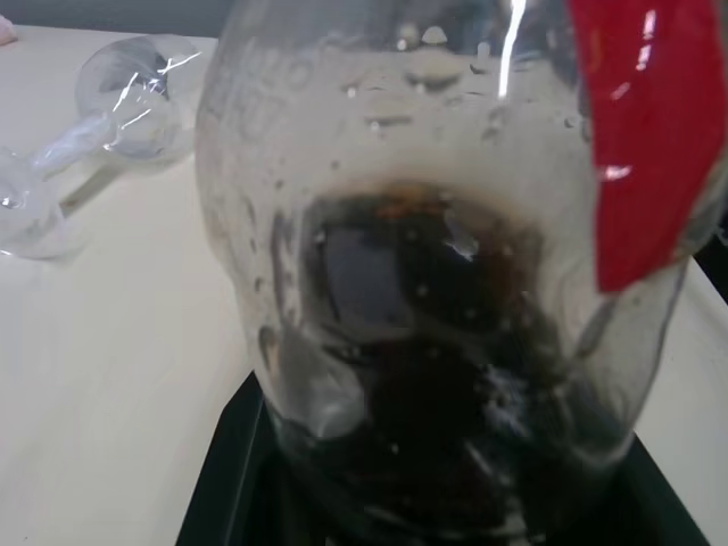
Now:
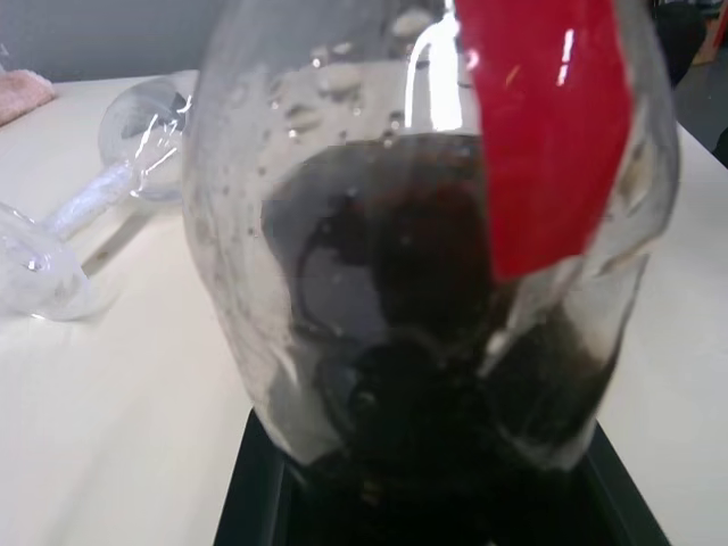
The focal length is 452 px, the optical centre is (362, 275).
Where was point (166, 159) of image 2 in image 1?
[142, 117]
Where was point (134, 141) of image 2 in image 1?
[113, 96]
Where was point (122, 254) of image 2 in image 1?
[92, 203]
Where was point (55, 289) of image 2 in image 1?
[28, 227]
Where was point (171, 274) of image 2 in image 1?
[141, 226]
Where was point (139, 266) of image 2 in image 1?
[110, 216]
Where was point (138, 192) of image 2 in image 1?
[111, 146]
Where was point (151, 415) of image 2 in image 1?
[120, 346]
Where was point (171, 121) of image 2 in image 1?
[151, 80]
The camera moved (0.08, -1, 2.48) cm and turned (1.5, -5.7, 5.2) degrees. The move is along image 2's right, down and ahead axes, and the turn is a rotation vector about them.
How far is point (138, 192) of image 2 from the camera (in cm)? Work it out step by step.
Match in image 1: (111, 146)
Lens distortion: small
Corrected for the turn = (111, 146) rotated by (-1.5, 5.7, -5.2) degrees = (159, 185)
Shift in x = 159 - 138 = 21 px
Pixels from centre = 159 - 362 = -203 px
Depth = (focal length · move right - pixels from centre · move ahead) / shift = (452 · 0.08 - (-203) · 2.48) / 21 = (36.16 - (-503.44)) / 21 = 539.6 / 21 = 25.7 cm
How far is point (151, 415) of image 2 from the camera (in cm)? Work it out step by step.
Match in image 1: (120, 346)
Lens distortion: small
Corrected for the turn = (120, 346) rotated by (-1.5, 5.7, -5.2) degrees = (182, 373)
Shift in y = 373 - 415 = -42 px
Pixels from centre = 373 - 275 = 98 px
Depth = (focal length · move down - pixels from centre · move ahead) / shift = (452 · (-1) - 98 · 2.48) / (-42) = (-452 - 243.04) / (-42) = -695.04 / (-42) = 16.5 cm
